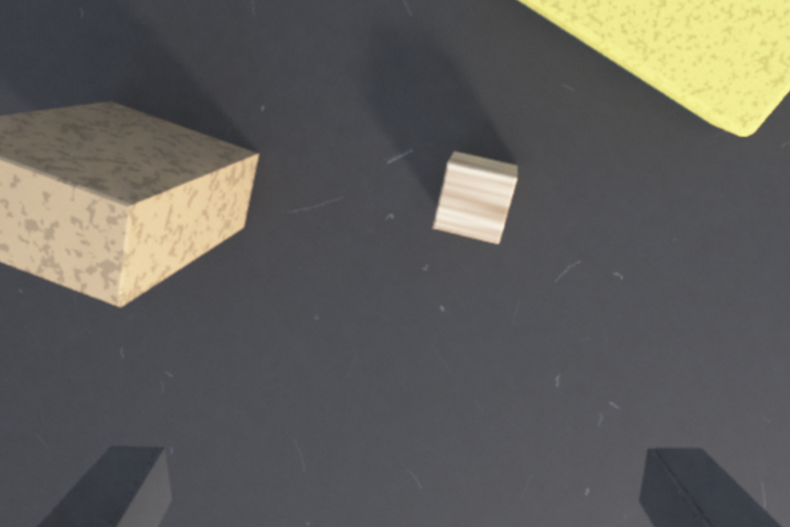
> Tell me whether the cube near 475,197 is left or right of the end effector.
Right
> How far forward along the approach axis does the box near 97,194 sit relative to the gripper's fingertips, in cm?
About 9.3 centimeters
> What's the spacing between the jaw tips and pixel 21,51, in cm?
About 26.6 centimeters
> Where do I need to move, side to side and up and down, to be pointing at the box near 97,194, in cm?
Left: 8.5 centimeters, up: 2.7 centimeters
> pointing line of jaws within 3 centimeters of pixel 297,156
Nope
